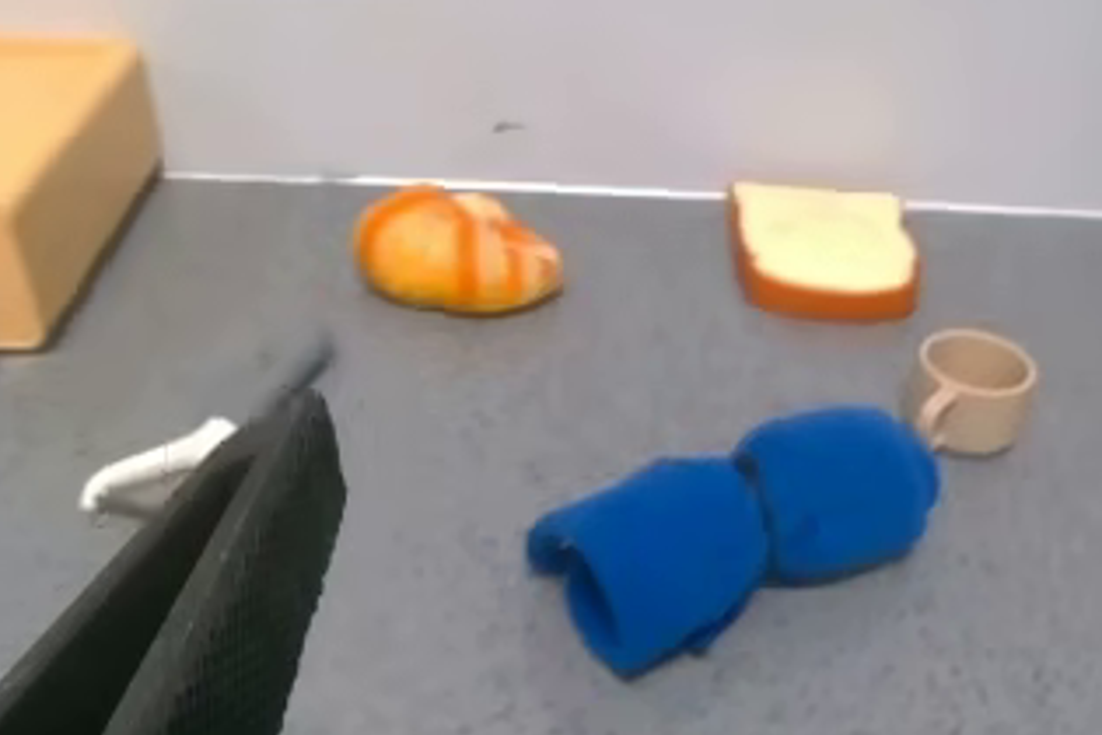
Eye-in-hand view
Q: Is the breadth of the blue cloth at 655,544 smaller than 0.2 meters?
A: Yes
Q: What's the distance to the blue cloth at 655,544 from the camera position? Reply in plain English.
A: Looks like 0.393 meters.
